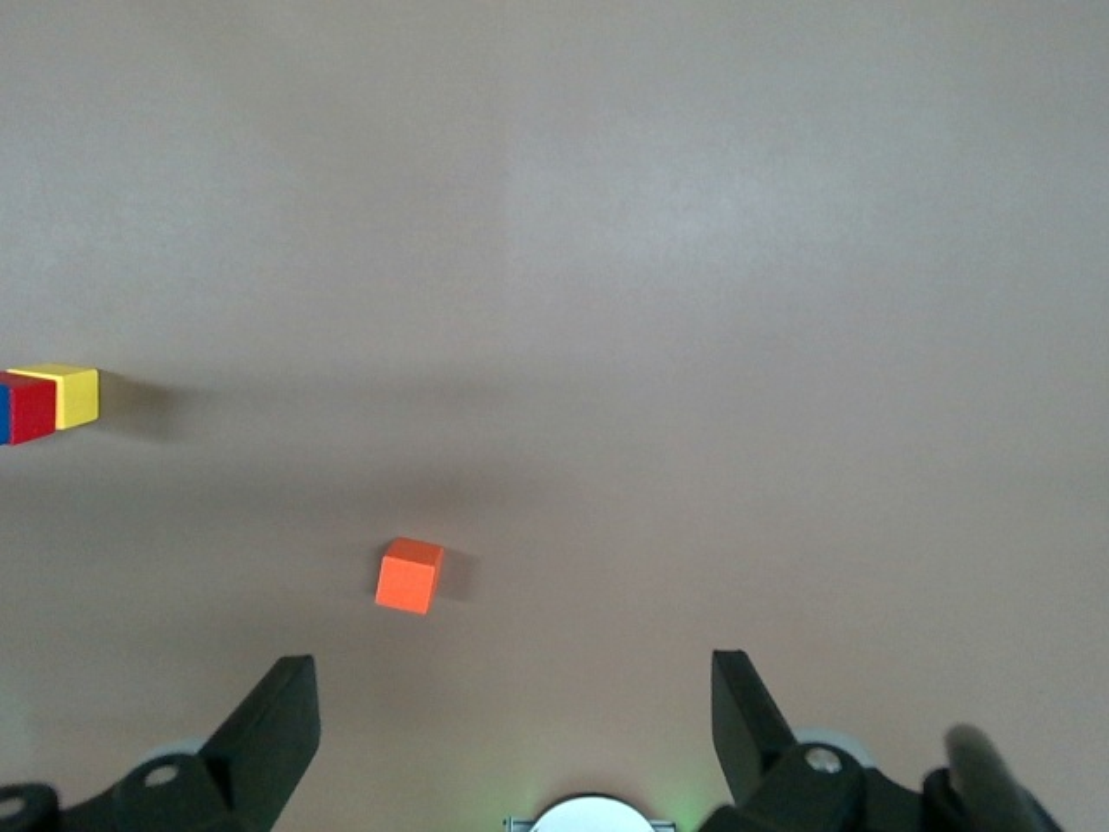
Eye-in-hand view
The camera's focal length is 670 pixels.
How wide is the orange cube, so I know how far to open the claw in cm? about 5.3 centimeters
